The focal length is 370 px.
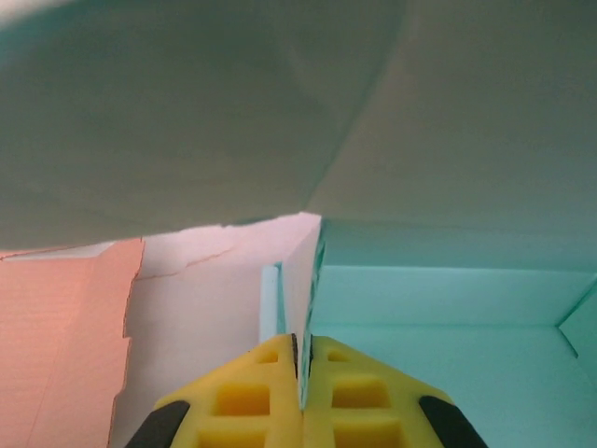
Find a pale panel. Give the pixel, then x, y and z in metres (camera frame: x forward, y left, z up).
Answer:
(280, 104), at (0.057, 0.003, 0.019)

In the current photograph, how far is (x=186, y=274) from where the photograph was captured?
0.606 ft

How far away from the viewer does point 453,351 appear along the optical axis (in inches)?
6.31

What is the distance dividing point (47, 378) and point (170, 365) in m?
0.047

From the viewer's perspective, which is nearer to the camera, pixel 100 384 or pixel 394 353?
pixel 100 384

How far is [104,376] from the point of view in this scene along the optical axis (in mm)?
123

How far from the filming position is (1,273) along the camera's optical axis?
173 millimetres

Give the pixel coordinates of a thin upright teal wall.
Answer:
(306,308)

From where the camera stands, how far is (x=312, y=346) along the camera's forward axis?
8.7 cm

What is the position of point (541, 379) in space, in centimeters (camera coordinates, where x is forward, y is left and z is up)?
(16.5, -11.0, -7.1)

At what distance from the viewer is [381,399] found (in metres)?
0.069

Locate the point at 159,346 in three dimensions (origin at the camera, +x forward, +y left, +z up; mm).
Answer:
(158, 61, -53)

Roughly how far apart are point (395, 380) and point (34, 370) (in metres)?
0.149

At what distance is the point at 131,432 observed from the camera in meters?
0.134

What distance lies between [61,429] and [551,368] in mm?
206

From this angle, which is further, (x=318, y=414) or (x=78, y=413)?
(x=78, y=413)

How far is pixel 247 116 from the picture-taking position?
2.28 inches

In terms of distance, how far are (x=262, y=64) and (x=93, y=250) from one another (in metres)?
0.173

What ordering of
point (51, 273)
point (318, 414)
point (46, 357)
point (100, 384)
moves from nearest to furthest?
point (318, 414) < point (100, 384) < point (46, 357) < point (51, 273)
